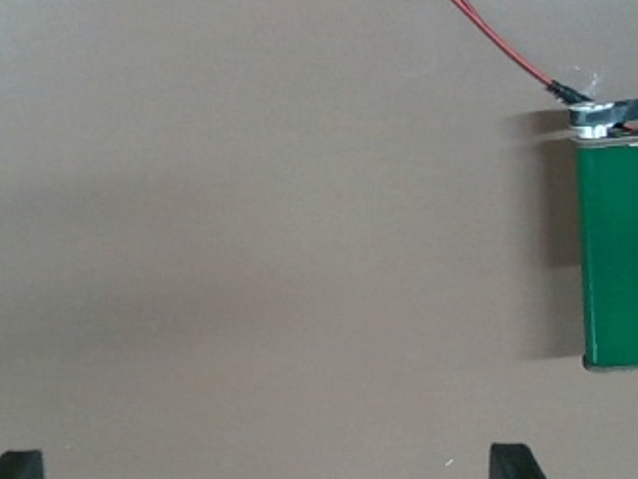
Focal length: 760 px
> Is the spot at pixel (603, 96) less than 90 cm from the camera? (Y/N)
Y
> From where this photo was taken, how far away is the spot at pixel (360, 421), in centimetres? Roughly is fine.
60 cm
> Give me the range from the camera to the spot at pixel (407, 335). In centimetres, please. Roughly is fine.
58 cm
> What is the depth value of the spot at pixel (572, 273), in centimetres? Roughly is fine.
56 cm
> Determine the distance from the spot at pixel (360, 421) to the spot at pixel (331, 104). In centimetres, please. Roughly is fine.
25 cm
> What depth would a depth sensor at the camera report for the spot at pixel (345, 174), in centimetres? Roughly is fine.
55 cm
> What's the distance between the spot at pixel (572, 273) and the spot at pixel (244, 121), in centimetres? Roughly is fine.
27 cm
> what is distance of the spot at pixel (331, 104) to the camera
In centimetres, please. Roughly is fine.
53 cm
